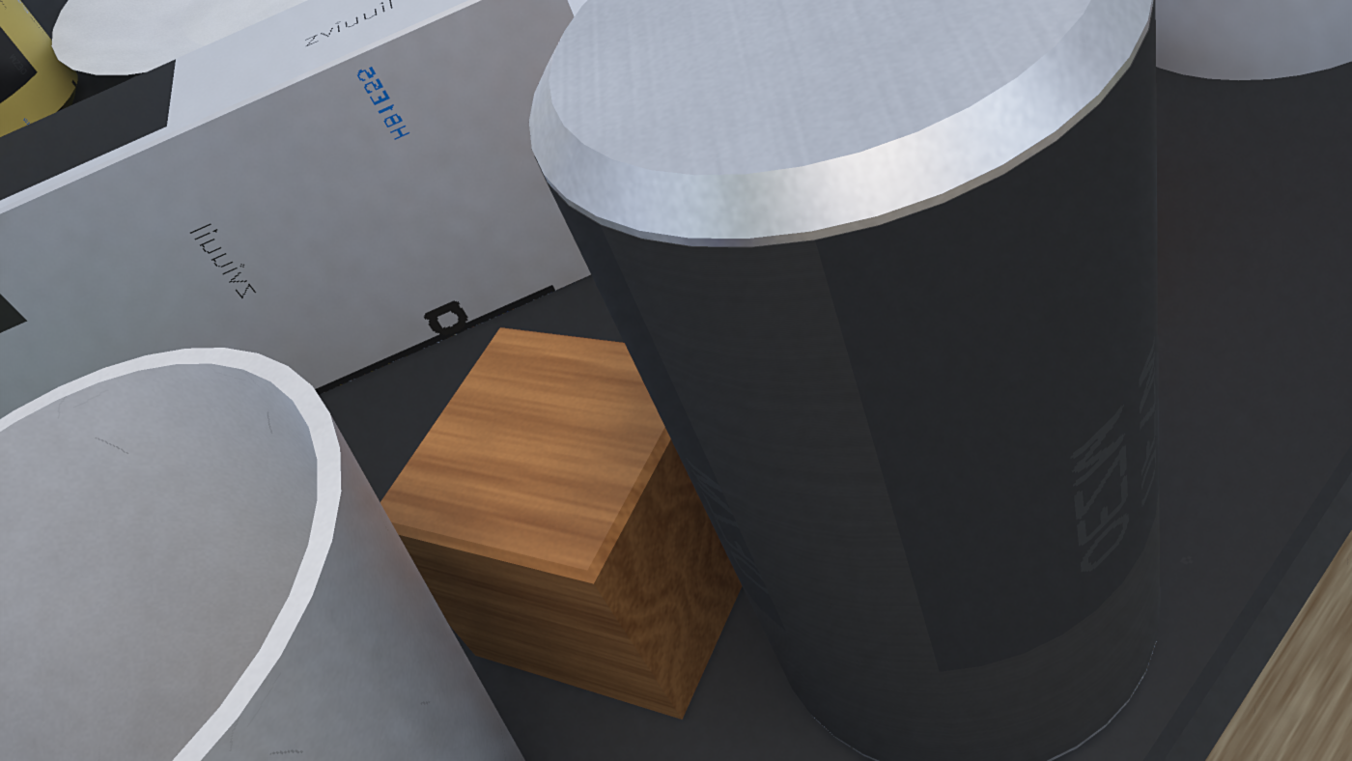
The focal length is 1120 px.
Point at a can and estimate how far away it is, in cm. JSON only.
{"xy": [894, 335], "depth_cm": 10.6}
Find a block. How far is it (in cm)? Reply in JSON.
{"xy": [566, 524], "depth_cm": 17.8}
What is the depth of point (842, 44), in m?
0.109
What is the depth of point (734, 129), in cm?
10.4
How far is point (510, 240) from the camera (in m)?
0.284
